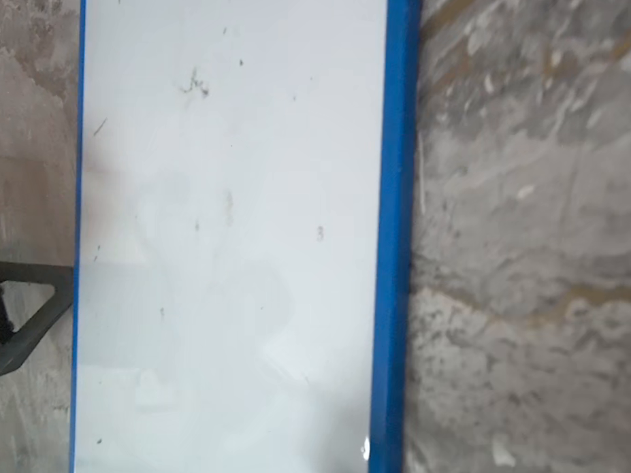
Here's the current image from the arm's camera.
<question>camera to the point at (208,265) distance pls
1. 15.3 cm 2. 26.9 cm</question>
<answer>1. 15.3 cm</answer>
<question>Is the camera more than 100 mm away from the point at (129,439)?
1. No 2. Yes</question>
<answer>2. Yes</answer>
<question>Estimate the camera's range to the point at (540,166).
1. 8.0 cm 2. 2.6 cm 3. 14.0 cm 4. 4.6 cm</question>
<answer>1. 8.0 cm</answer>
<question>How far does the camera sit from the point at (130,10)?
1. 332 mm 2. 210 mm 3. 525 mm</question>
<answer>2. 210 mm</answer>
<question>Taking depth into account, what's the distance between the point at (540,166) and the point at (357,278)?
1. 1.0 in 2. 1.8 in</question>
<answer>2. 1.8 in</answer>
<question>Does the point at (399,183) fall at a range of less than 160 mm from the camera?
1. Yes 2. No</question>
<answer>1. Yes</answer>
